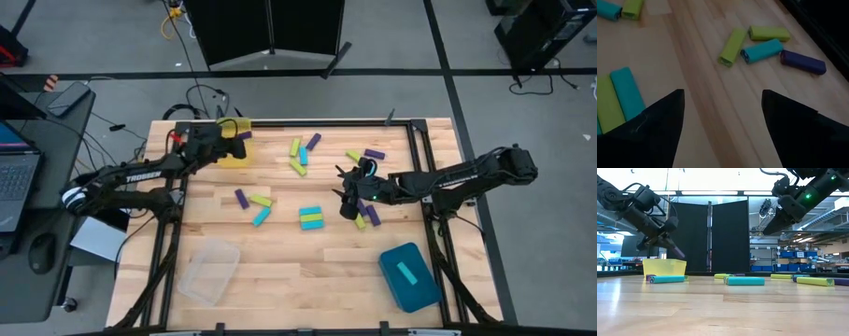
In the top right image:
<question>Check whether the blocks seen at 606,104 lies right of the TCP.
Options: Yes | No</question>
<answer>No</answer>
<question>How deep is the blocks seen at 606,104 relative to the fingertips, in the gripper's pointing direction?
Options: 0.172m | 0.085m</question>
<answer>0.085m</answer>
